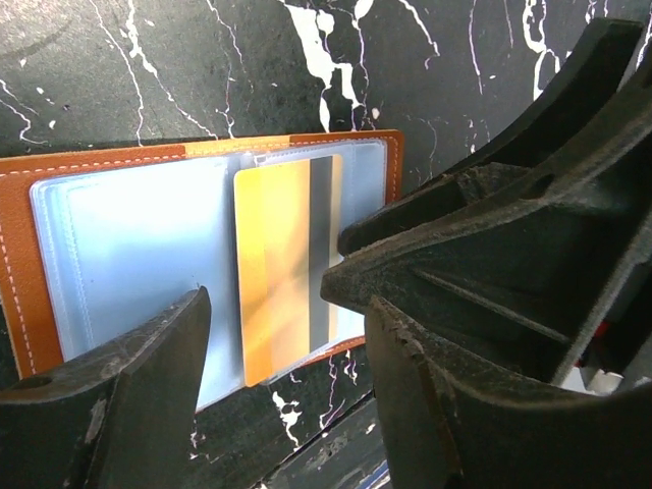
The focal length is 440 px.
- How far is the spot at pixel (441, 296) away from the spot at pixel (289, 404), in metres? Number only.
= 0.105
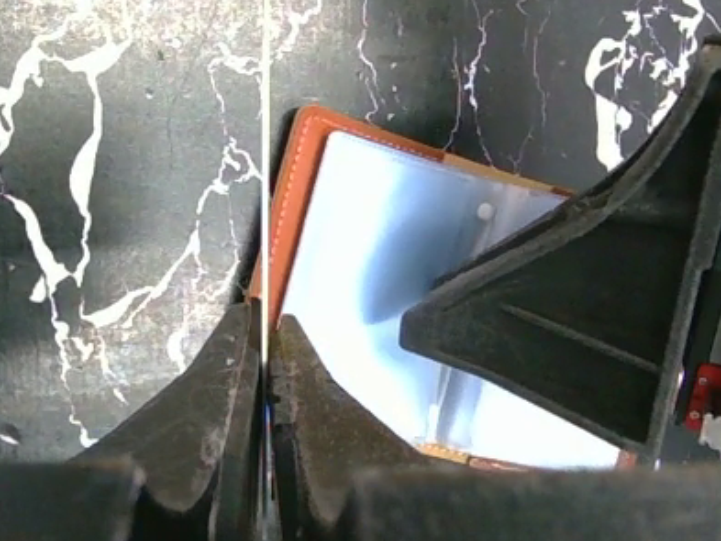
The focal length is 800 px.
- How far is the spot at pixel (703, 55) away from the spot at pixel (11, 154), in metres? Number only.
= 0.177
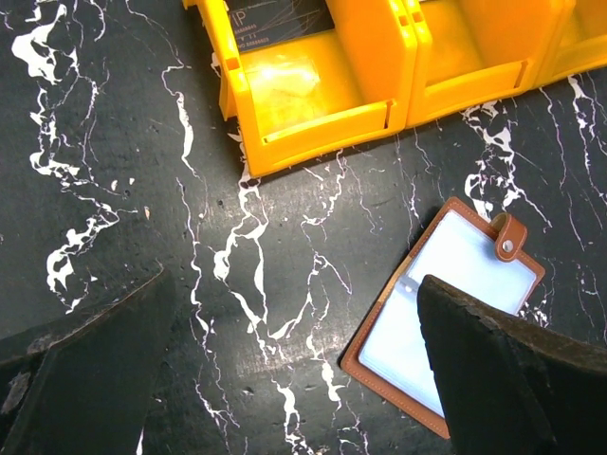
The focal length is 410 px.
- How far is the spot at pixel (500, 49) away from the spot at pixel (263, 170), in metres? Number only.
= 0.222
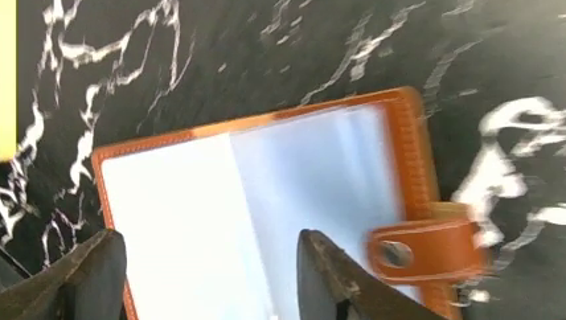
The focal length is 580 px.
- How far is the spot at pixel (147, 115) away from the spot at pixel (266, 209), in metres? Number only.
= 0.076
